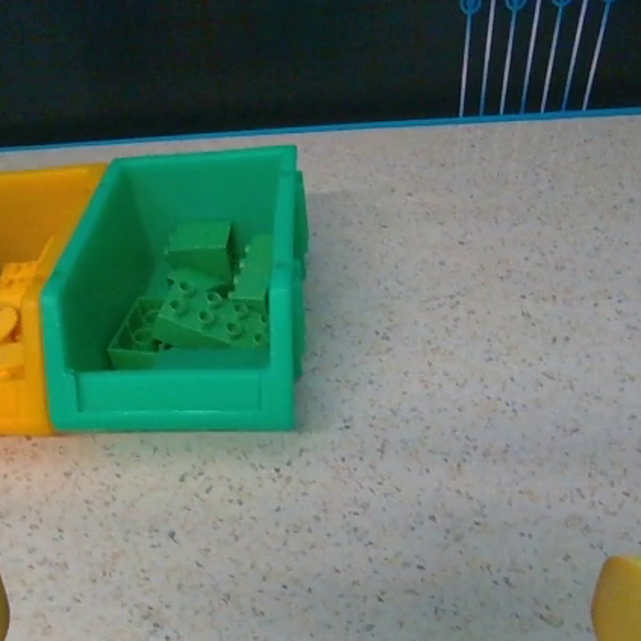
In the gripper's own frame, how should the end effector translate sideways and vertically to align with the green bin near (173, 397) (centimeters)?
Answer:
Left: 6 centimeters, then down: 6 centimeters.
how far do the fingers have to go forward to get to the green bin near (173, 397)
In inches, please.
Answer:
7 inches.
